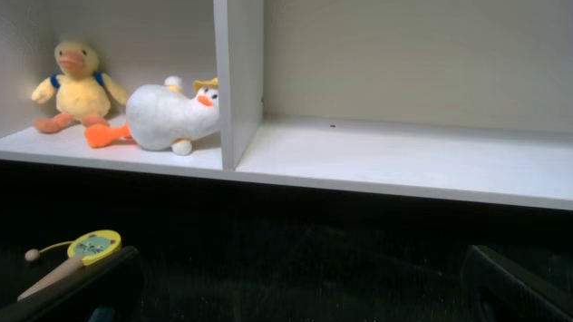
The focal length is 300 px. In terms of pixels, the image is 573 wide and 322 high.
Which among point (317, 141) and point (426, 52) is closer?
point (317, 141)

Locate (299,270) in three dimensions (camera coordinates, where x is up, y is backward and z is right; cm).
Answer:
(-11.7, -31.4, 1.4)

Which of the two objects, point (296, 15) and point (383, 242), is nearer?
point (383, 242)

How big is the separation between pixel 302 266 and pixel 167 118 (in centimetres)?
21.9

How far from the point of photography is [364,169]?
1.101 feet

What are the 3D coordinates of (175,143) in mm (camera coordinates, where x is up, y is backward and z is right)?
(20, -346, -130)

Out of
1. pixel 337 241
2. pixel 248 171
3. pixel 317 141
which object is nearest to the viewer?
pixel 248 171

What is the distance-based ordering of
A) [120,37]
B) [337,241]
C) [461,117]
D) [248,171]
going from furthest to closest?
[461,117] → [120,37] → [337,241] → [248,171]

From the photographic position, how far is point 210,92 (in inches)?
13.29

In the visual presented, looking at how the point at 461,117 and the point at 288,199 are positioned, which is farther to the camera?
the point at 461,117

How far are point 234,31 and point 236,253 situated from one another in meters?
0.232

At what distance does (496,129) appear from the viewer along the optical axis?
0.475m

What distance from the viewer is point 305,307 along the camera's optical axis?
0.901 feet

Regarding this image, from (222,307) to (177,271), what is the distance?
0.222 feet

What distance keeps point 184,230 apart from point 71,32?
0.342 meters

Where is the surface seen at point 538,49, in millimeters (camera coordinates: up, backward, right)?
(159, -425, 359)

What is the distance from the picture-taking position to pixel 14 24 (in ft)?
1.234

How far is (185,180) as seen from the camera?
0.459 m

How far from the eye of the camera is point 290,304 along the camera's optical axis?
27.7 centimetres

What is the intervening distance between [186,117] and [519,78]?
47.8 cm

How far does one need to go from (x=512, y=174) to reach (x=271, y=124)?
312 millimetres

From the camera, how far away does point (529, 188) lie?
0.313 metres

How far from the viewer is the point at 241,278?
0.988ft
